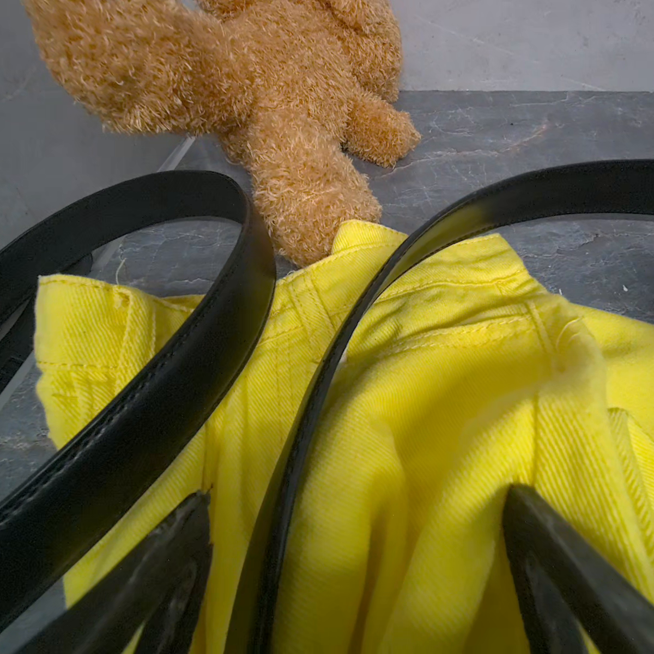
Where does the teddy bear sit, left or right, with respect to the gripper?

left

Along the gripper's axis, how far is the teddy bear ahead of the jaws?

9.0 in

